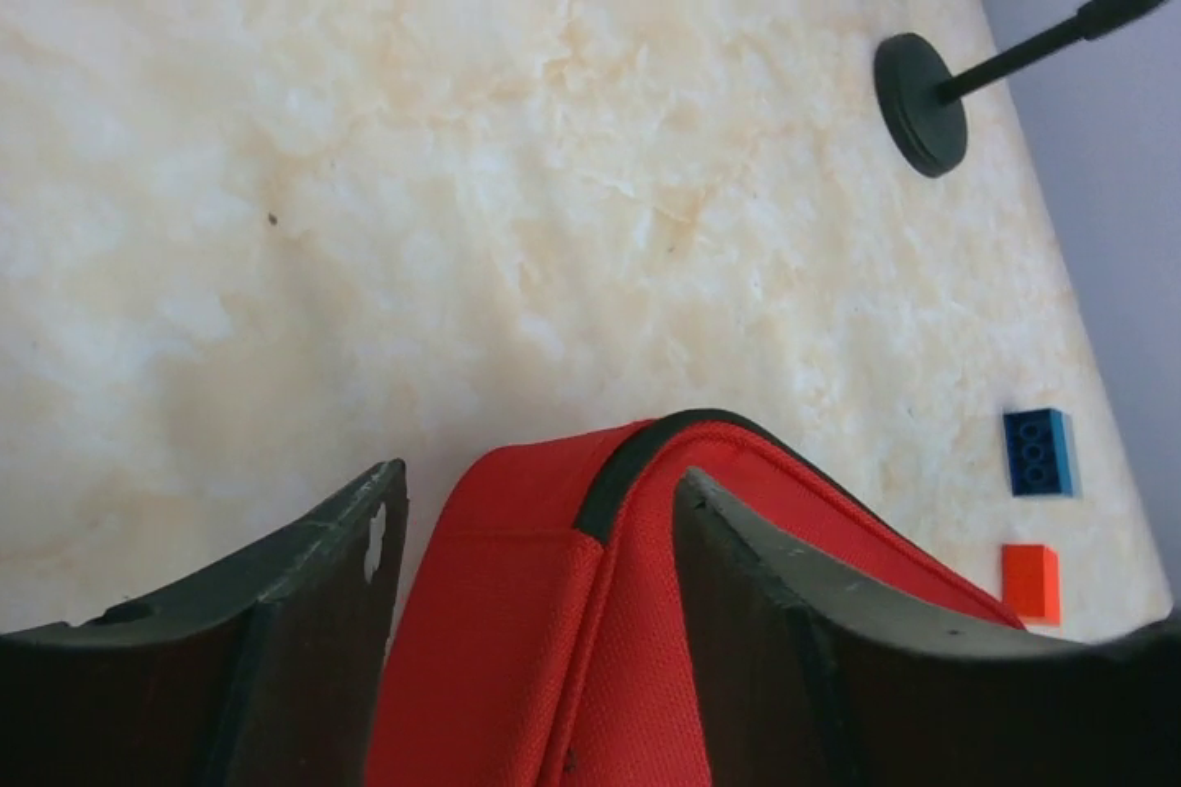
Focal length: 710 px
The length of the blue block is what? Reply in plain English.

That's around 6.2 centimetres.

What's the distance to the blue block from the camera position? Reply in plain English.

I'd say 51.9 centimetres.

